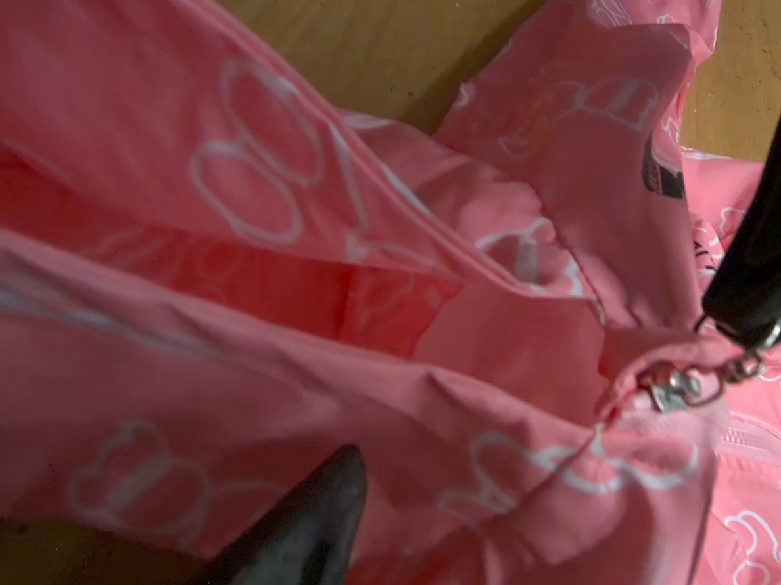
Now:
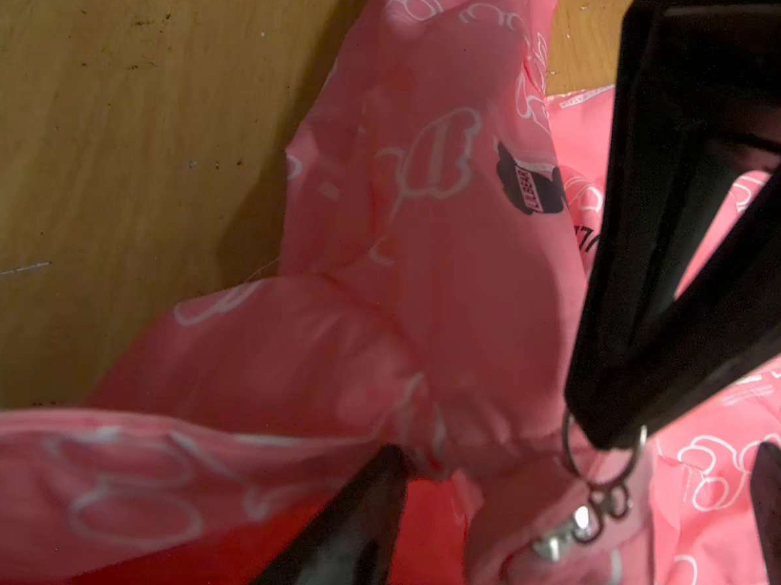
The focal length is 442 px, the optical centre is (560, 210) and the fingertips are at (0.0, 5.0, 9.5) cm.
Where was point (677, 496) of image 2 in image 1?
[725, 560]
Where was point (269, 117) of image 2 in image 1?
[442, 69]
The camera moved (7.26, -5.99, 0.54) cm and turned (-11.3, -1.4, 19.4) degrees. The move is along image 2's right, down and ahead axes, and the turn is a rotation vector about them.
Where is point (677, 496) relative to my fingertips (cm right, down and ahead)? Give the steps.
In image 1: (725, 560)
Lens distortion: small
Without the rotation = (725, 560) rotated by (11.3, 1.4, -19.4) degrees = (802, 375)
Disparity in x = 802 - 677 = 125 px
Pixels from centre = 802 - 560 = 242 px
Depth = (focal length * move right - pixels from centre * move ahead) / disparity = (442 * 7.26 - 242 * 0.54) / 125 = (3208.92 - 130.68) / 125 = 3078.24 / 125 = 24.6 cm
Right of the camera: about 6.5 cm
Down from the camera: about 14.9 cm
Offset = (right, down, depth) - fingertips = (6.5, 14.9, 24.6) - (0.0, 5.0, 9.5) = (6.5, 9.9, 15.1) cm
Would closing now pinch that exact spot? no
